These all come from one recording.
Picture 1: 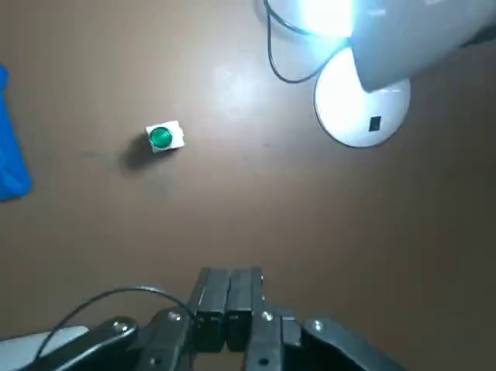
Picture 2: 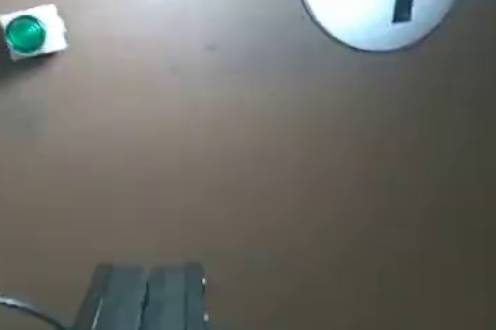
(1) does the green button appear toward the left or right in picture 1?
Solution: Left.
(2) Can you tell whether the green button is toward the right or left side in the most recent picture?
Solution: Left.
